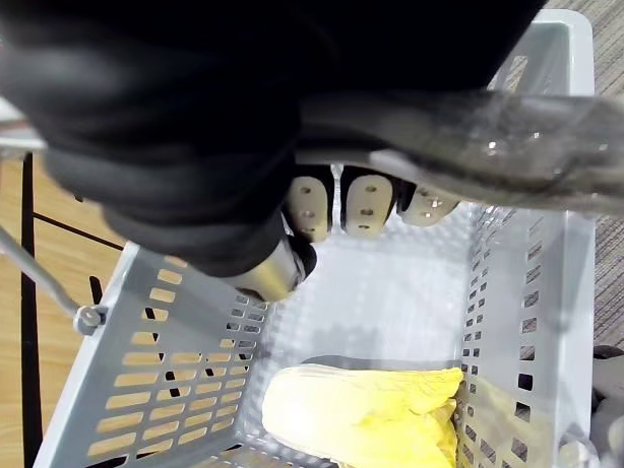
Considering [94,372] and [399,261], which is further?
[399,261]

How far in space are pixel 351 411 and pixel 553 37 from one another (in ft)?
1.000

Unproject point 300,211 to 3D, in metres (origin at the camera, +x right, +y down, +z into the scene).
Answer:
(-0.004, -0.007, 0.101)

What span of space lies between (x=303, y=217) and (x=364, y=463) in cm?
25.0

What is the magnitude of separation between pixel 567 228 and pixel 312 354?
0.273 metres

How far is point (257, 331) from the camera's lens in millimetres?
351

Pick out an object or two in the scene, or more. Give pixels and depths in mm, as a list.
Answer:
- yellow-white cabbage (367, 418): 264 mm
- basket handle (458, 123): 58 mm

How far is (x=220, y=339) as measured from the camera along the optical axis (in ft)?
0.960

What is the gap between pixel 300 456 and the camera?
11.96 inches

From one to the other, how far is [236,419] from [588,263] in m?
0.346

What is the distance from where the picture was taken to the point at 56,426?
17.3 cm

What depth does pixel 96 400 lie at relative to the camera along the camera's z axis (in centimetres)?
18.8

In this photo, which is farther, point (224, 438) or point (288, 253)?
point (224, 438)

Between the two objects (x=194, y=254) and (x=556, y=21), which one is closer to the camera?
(x=194, y=254)

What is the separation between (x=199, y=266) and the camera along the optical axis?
0.247 feet

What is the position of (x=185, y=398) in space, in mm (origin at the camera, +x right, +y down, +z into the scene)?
(-111, 145, 262)

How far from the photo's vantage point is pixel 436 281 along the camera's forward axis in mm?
333

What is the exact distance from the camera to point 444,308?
32.2 cm
